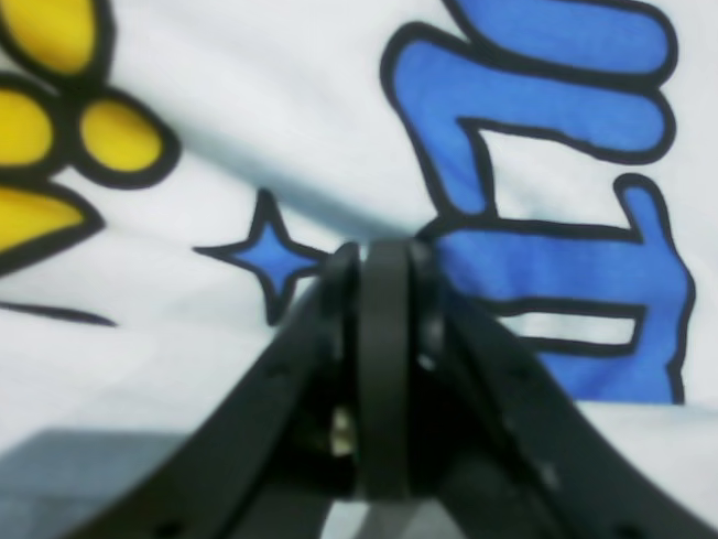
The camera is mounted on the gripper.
### Tell me the distance from the viewpoint to the blue star seen at (x=270, y=255). Use millimeters. Digits only.
139

### How far does the camera sit from pixel (x=395, y=17), in millimeters? Digits only.
146

### Tell which is farther away: pixel (x=610, y=483) or pixel (x=39, y=24).
pixel (x=39, y=24)

### How far does pixel (x=249, y=262) lie from the point of view of this shot, in millimeters? Digits only.
139

